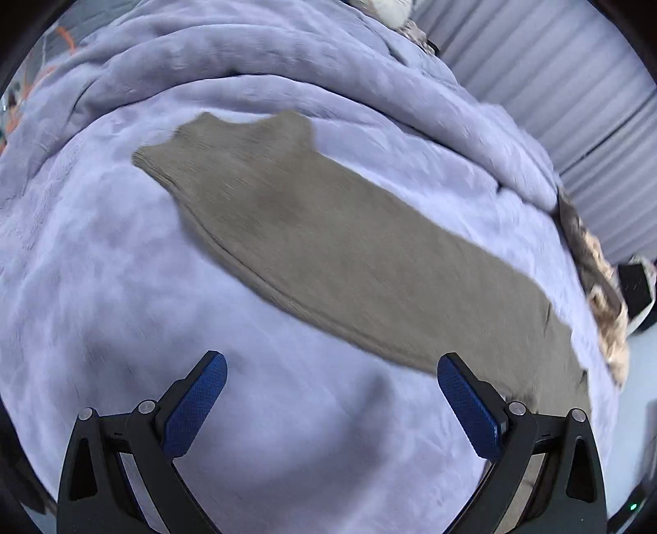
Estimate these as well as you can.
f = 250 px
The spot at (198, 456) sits 8.1 cm from the camera.
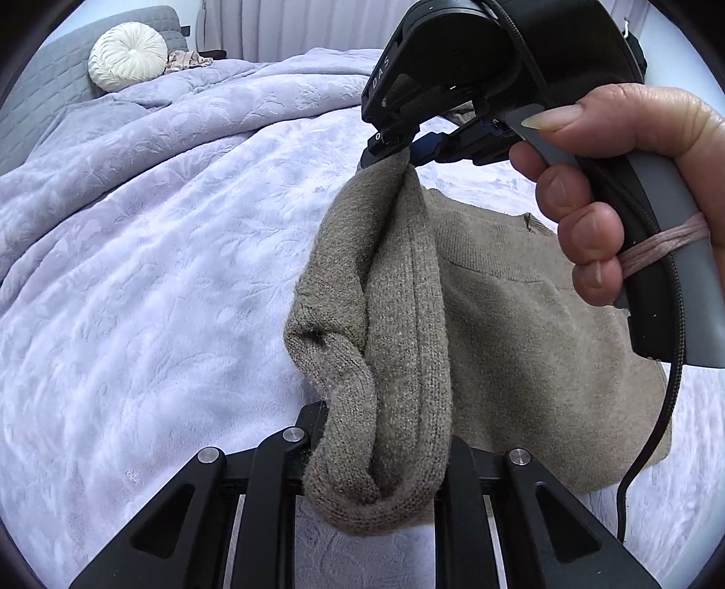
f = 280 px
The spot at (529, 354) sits 15.6 cm from the camera.
